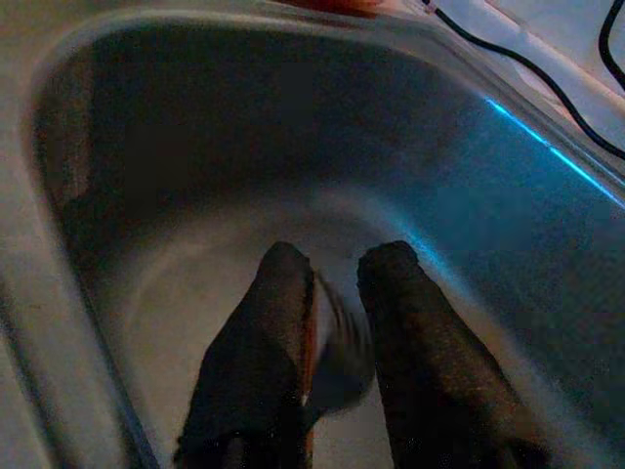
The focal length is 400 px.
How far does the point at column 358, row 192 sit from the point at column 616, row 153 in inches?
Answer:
about 9.1 in
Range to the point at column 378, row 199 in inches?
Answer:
about 16.2 in
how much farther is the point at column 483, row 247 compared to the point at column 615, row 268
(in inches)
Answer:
about 2.5 in
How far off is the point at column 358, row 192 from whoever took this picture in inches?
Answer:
about 16.1 in
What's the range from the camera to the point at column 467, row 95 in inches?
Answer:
about 13.4 in
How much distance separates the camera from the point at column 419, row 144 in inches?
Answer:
about 14.5 in
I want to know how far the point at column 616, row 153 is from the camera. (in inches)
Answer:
about 13.4 in
